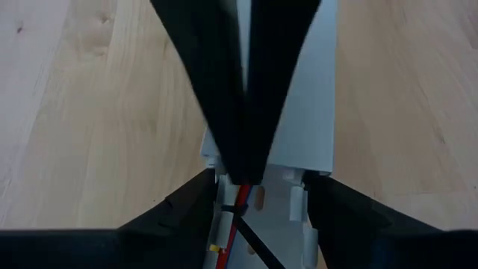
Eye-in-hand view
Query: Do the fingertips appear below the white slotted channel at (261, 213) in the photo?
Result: no
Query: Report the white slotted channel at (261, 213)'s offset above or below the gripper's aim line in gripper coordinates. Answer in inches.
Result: down 1.0 inches
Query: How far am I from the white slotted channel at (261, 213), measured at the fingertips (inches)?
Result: 1.1 inches
